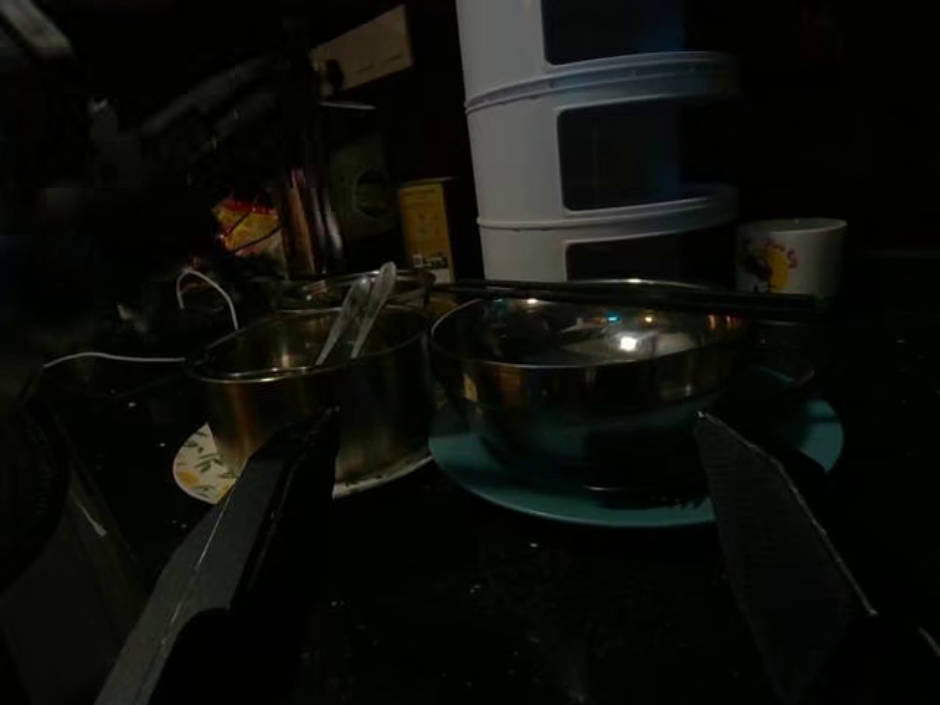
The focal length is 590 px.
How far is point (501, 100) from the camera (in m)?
0.472
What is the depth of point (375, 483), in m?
0.316
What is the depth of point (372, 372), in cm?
32.6
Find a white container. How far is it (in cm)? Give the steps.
Pixel: (526, 253)
Opposite edges: (484, 258), (733, 218)
Size in pixels = sqrt((733 - 484)**2 + (258 - 218)**2) = 252 px
True size ~ 21.2 cm
Distance from the camera = focal length * true size / size in pixels = 590 * 21.2 / 252 = 49.6 cm
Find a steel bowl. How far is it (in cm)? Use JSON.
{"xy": [259, 356], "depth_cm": 41.9}
